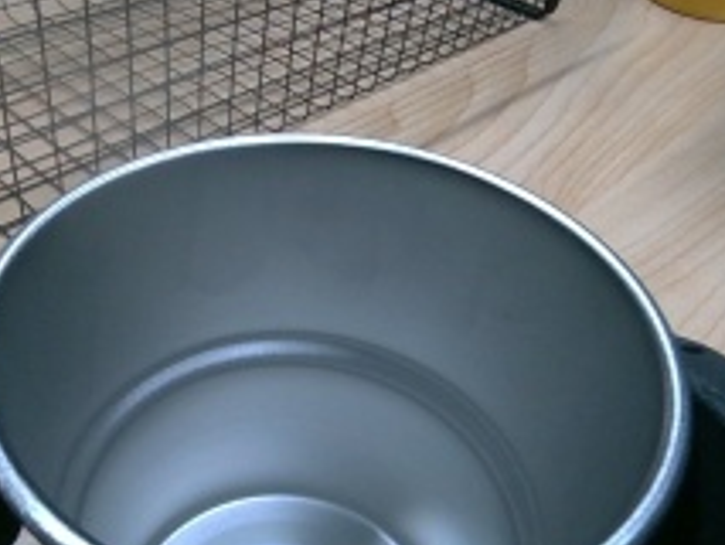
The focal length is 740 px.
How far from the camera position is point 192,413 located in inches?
4.55

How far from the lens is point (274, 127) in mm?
277

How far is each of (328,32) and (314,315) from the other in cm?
25.7

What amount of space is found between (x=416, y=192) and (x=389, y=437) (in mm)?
43

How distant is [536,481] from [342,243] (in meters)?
0.042

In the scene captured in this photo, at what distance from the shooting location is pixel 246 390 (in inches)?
4.70

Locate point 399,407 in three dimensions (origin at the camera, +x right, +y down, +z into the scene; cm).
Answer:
(0.6, 2.2, 12.0)

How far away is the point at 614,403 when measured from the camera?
8.7 centimetres

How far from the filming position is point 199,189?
0.321ft

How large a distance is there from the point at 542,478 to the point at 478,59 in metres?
0.280

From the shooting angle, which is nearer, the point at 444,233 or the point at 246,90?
the point at 444,233

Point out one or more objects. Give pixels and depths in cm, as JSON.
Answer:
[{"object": "cup", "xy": [318, 427], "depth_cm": 12.6}]

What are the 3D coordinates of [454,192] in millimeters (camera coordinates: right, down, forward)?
(12, -10, 102)

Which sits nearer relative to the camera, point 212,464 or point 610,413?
point 610,413

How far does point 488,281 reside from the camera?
0.104m

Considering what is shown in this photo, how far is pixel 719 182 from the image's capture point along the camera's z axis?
0.300 meters

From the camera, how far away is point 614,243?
25.8 centimetres

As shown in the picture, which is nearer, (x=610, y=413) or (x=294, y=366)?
(x=610, y=413)
